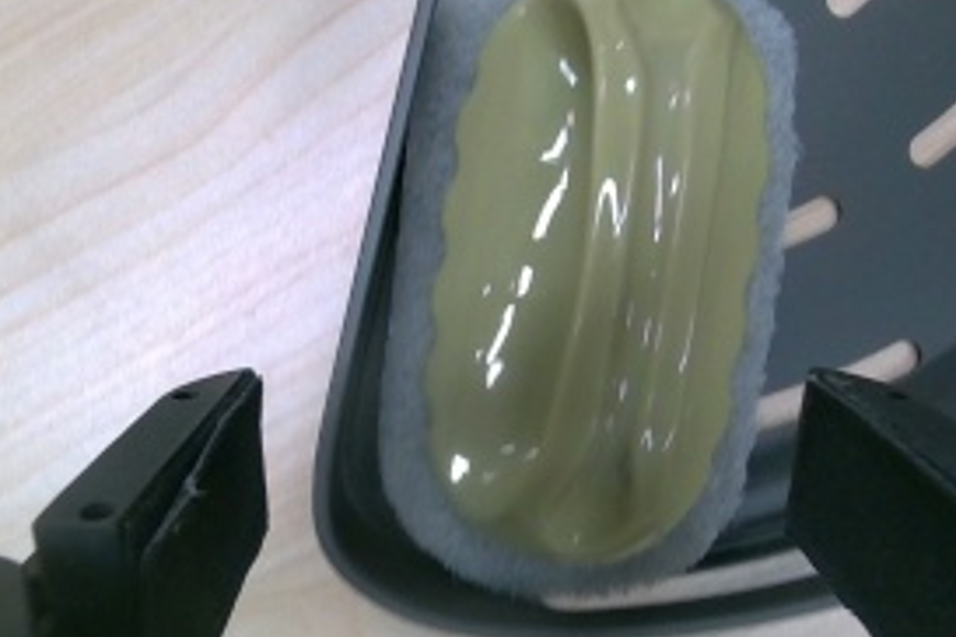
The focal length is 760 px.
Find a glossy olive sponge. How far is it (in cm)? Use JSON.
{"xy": [604, 145], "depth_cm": 13.0}
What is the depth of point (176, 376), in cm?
17.7
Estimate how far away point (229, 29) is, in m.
0.171
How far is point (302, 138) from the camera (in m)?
0.174
